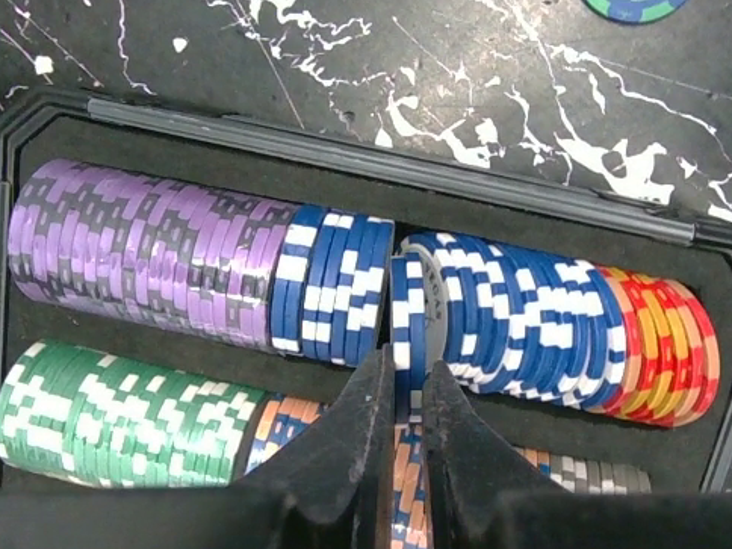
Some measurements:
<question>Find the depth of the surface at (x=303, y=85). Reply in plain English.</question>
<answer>About 8.4 in from the camera.</answer>
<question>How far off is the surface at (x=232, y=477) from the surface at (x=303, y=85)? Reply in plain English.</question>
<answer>approx 4.8 in</answer>
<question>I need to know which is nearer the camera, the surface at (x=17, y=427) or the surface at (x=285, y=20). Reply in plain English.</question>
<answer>Looks like the surface at (x=17, y=427).</answer>
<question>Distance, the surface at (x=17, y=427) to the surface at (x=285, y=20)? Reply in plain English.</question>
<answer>Around 5.6 in.</answer>
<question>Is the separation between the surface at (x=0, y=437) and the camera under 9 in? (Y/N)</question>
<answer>Y.</answer>
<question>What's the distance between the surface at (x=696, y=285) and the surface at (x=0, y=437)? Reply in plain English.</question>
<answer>approx 7.3 in</answer>
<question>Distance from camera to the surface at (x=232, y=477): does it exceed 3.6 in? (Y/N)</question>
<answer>Y.</answer>
